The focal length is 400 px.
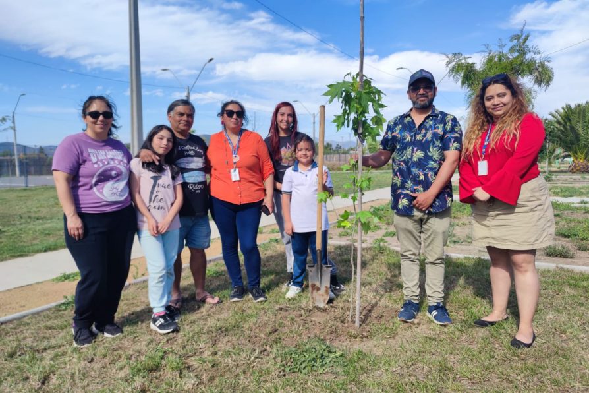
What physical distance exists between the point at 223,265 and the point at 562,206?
802 cm

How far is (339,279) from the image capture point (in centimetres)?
462

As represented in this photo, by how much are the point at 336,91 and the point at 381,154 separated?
0.79m

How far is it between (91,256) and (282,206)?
5.87 ft

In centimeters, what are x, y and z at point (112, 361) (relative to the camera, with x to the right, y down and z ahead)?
(-132, 119, 291)

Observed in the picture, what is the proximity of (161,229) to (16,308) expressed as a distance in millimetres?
2035

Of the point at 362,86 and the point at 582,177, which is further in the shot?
the point at 582,177

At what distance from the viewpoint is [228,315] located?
365 centimetres

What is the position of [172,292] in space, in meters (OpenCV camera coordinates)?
(-1.22, 0.96, 4.00)

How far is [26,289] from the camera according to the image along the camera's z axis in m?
4.61

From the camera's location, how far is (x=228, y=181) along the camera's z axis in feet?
12.3

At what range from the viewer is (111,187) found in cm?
311

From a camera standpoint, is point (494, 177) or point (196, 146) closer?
point (494, 177)

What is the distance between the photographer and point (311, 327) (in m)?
3.37

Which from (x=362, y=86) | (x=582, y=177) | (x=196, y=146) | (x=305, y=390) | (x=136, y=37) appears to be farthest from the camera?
(x=582, y=177)

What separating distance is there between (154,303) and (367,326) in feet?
5.97

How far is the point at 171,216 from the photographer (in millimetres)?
3410

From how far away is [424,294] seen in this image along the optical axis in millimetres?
4047

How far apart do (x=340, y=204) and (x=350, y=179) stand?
317 inches

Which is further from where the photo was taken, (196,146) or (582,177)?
(582,177)

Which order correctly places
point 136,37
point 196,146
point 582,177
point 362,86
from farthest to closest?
point 582,177 → point 136,37 → point 196,146 → point 362,86

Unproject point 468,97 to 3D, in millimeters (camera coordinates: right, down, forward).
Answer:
(8689, -4944, 19938)

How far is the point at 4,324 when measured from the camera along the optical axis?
144 inches
